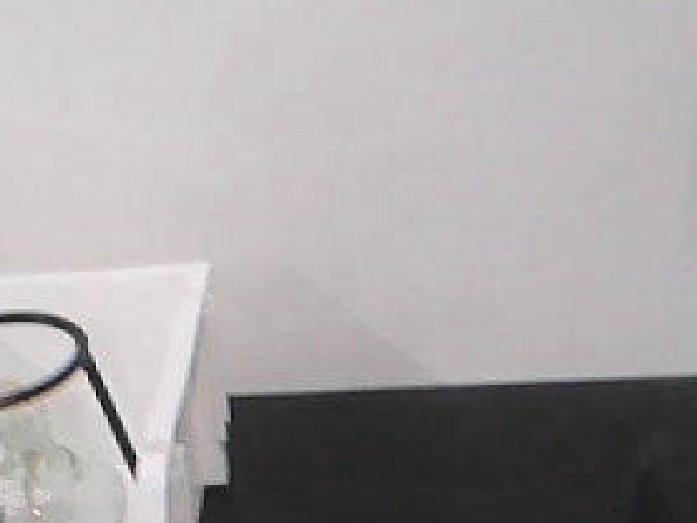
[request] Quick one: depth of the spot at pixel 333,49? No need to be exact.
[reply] About 65 centimetres.
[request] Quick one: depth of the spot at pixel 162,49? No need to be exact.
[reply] About 65 centimetres.
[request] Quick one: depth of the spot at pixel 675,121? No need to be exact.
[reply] About 66 centimetres.
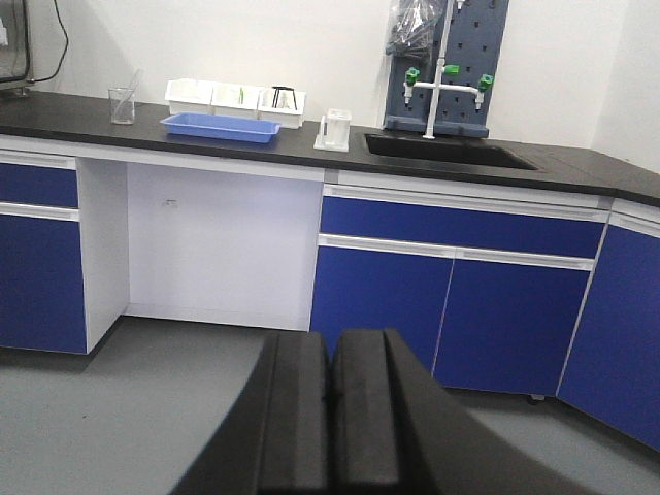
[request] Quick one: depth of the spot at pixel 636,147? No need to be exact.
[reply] About 178 centimetres.
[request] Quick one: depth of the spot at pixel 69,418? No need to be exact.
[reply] About 143 centimetres.
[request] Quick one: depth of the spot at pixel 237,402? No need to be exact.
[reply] About 9 centimetres.
